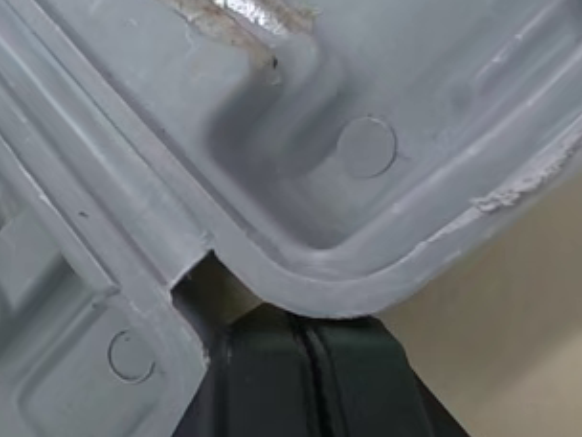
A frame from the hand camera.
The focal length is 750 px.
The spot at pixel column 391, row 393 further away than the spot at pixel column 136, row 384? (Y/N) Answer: N
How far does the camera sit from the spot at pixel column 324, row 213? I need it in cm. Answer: 9.6
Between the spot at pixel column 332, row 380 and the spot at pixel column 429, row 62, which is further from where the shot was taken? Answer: spot at pixel column 429, row 62
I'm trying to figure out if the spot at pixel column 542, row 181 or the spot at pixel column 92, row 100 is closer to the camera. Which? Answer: spot at pixel column 542, row 181
